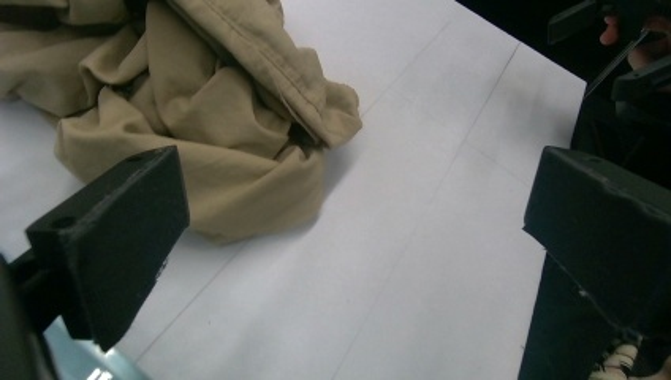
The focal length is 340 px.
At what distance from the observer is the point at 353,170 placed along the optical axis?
278 millimetres

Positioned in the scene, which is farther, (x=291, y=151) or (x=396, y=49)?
(x=396, y=49)

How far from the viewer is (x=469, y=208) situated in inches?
11.66

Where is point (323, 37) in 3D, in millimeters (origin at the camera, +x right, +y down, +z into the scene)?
(-12, -158, 354)

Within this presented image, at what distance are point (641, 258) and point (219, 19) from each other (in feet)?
0.590

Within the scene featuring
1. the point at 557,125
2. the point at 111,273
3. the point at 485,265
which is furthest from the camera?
the point at 557,125

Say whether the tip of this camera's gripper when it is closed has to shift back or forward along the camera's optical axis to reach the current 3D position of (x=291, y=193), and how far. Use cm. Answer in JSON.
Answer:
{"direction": "forward", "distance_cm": 9.7}

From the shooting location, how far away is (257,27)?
0.174 metres

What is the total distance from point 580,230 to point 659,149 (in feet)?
1.294

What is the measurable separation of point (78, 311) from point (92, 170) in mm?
140

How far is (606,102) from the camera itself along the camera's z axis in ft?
2.870

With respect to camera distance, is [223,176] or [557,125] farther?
[557,125]

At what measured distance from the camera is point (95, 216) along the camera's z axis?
0.057 meters

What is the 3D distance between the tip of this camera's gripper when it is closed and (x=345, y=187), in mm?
160

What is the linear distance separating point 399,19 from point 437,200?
9.83 inches

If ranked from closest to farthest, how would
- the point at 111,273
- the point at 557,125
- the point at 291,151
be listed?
1. the point at 111,273
2. the point at 291,151
3. the point at 557,125

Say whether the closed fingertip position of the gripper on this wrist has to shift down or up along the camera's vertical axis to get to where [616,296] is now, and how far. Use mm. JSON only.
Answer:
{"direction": "down", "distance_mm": 25}

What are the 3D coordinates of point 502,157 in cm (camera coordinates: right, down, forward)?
(16.7, -3.3, 34.4)

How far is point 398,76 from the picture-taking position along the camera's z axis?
358mm

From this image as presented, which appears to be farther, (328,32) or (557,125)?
(557,125)

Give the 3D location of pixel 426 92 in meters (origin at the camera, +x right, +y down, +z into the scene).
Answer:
(0.095, -0.102, 0.359)

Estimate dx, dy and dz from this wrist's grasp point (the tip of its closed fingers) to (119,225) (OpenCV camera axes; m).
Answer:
(-0.045, 0.011, -0.044)

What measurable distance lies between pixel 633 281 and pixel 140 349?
0.666ft

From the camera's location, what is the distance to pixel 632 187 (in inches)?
2.64

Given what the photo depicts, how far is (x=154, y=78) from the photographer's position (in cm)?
17.4

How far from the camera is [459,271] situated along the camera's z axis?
0.855 feet

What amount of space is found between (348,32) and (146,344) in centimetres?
33.7
